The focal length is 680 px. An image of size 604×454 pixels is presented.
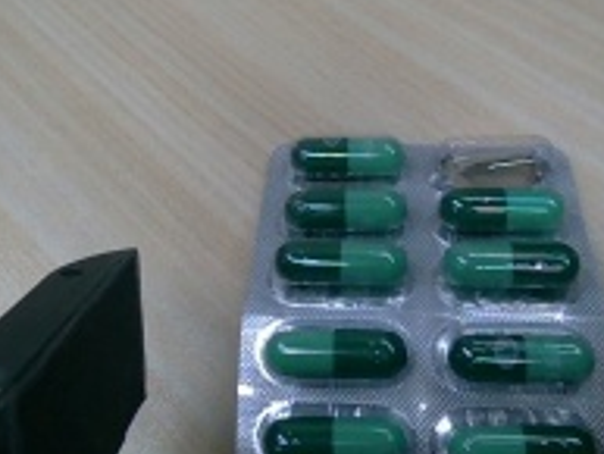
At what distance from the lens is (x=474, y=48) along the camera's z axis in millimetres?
143

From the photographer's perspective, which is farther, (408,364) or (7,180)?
(7,180)

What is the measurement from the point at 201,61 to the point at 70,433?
0.313ft

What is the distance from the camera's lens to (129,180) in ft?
0.44

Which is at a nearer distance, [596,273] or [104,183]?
[596,273]

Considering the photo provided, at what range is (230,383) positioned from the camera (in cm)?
11.6

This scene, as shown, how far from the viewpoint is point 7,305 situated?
12.6 cm

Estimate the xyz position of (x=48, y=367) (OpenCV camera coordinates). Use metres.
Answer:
(-0.024, 0.013, 0.064)

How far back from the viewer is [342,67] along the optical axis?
14.3cm

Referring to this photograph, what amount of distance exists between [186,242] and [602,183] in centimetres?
7.9

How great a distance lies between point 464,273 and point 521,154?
0.03 m

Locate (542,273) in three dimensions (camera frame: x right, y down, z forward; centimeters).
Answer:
(3.8, 0.7, 10.5)

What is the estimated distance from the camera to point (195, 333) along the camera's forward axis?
121 mm

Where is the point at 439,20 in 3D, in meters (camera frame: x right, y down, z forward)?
(0.030, -0.045, 0.146)

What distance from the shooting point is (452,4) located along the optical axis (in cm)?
14.8

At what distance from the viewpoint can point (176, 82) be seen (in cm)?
14.4

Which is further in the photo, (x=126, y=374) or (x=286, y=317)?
(x=286, y=317)

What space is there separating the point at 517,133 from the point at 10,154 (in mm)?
101

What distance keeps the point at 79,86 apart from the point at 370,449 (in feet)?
0.32

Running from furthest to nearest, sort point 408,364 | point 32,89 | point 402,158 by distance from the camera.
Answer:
point 32,89
point 402,158
point 408,364

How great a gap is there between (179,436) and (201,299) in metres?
0.02

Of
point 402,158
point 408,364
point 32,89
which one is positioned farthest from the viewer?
point 32,89

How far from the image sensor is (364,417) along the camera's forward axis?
10.2 cm
